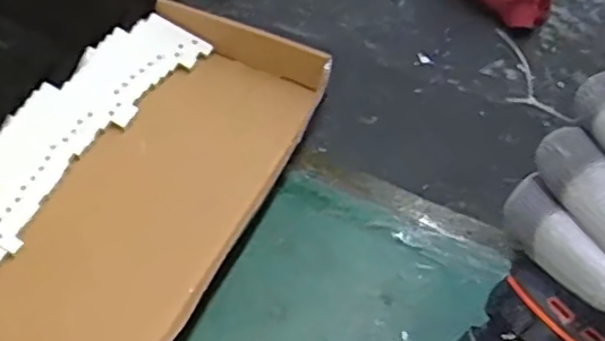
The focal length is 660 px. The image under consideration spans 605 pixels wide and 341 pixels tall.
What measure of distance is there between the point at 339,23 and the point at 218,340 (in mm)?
376

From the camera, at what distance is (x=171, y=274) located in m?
0.528

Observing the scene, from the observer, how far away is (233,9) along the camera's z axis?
75.2 cm

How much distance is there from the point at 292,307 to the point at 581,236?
348 mm

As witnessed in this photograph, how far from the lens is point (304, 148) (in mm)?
622

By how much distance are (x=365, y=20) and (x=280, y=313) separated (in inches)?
14.04

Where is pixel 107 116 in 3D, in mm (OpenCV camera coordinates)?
(-190, -53, 621)

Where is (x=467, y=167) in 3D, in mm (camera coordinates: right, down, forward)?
(145, -3, 616)

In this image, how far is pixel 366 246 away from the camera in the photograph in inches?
22.46

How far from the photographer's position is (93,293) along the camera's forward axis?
0.518 metres

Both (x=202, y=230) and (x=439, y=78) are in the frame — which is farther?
(x=439, y=78)

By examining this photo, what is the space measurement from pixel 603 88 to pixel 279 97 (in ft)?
1.371

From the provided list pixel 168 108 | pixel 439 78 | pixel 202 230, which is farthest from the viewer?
pixel 439 78

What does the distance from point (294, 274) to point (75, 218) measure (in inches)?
7.71

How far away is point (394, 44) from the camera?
72.3 cm

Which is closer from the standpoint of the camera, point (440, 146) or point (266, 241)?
point (266, 241)

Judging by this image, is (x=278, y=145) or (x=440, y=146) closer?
(x=278, y=145)

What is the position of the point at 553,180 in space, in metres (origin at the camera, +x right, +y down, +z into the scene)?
(0.078, 0.003, 0.220)

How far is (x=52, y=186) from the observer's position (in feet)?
1.870

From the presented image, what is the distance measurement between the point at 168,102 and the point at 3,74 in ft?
0.534

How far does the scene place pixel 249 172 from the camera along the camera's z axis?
56.9cm

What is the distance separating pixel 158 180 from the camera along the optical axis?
1.916 feet

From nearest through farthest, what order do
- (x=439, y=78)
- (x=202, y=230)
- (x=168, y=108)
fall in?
(x=202, y=230) → (x=168, y=108) → (x=439, y=78)
